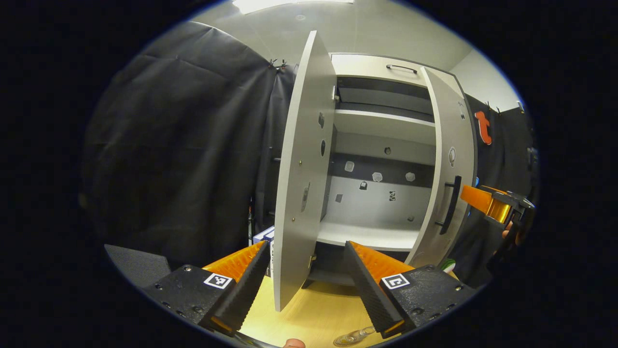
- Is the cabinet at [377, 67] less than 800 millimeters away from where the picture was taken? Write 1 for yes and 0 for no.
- 1
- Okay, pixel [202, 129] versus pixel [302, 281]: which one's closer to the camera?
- pixel [302, 281]
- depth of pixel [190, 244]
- 451 millimeters
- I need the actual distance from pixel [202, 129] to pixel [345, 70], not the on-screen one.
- 580 millimeters
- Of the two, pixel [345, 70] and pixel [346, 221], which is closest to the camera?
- pixel [345, 70]
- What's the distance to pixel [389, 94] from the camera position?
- 466 millimeters
